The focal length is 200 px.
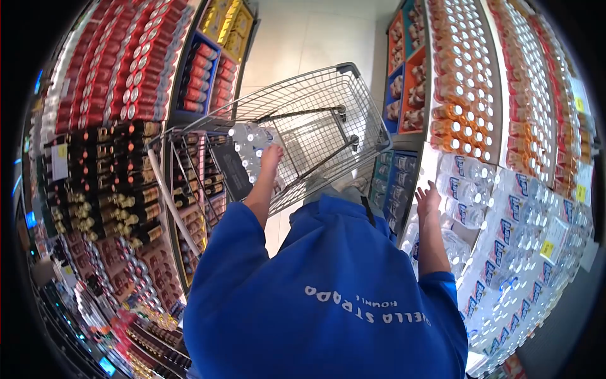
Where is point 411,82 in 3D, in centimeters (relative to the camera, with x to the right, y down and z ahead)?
(58.0, -66.4, 85.5)

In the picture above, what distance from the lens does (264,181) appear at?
1.717 ft

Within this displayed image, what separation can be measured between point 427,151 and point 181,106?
121.7 centimetres

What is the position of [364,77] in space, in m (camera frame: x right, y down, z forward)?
(0.428, -0.943, 1.264)

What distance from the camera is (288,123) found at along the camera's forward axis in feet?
3.103

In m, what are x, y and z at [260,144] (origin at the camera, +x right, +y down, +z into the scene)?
(-0.222, -0.244, 0.838)

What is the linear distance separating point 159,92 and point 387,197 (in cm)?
128.1

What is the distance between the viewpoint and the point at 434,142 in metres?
0.601

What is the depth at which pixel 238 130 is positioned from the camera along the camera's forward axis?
825 mm

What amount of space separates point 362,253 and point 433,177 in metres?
0.501

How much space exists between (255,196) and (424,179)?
1.975ft

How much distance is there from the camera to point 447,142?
1.836ft

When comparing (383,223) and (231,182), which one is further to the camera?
(231,182)

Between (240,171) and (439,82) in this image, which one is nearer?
(439,82)

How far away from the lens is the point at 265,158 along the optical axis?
0.576 m

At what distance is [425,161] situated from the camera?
0.636m

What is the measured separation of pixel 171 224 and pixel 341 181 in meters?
1.189

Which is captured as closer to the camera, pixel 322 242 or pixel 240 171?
pixel 322 242

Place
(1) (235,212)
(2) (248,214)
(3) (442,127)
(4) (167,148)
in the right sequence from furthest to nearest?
(4) (167,148)
(3) (442,127)
(2) (248,214)
(1) (235,212)

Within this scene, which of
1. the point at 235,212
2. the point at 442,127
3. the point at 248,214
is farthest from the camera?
the point at 442,127

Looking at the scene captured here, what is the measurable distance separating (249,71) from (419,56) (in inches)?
49.29

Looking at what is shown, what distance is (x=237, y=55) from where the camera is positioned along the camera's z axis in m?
1.124

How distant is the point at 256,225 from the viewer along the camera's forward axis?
402 millimetres
